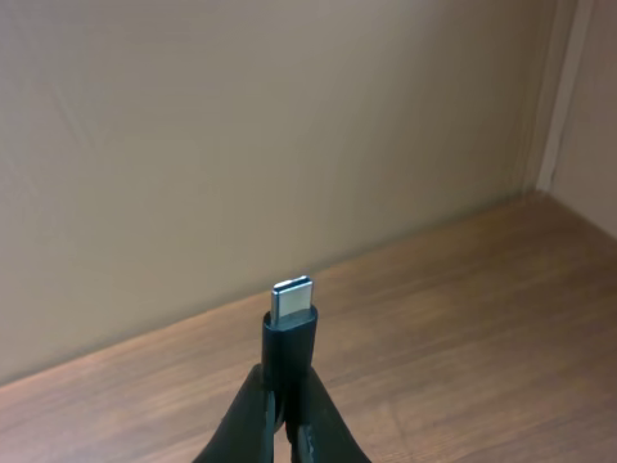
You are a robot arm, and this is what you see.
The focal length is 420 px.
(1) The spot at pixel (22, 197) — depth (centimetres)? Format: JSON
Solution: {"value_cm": 55.9}
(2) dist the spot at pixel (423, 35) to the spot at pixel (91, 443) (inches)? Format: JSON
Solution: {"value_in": 31.1}
